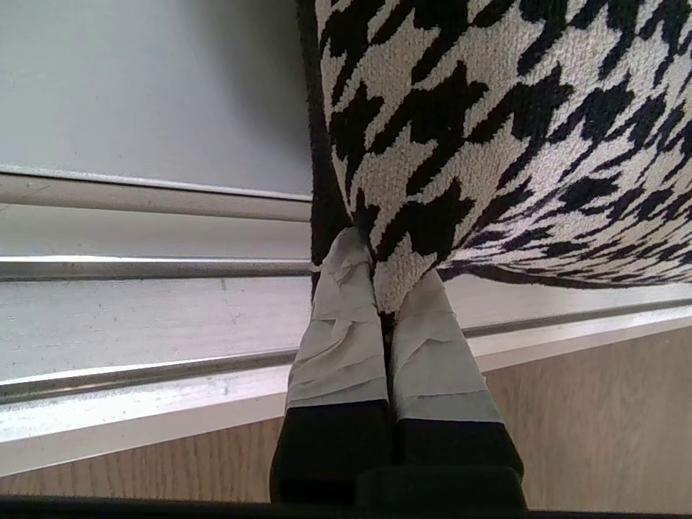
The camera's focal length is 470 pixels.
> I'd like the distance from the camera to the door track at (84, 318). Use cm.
16.3 centimetres.
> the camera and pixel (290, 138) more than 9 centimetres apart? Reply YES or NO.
YES.
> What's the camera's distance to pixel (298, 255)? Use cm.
21.7 centimetres.
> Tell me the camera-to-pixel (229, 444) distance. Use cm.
27.2 centimetres.
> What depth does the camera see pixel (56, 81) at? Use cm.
14.9 centimetres.
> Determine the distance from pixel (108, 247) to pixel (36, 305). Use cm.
3.0 centimetres.
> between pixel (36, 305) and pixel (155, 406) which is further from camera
Pixel (155, 406).
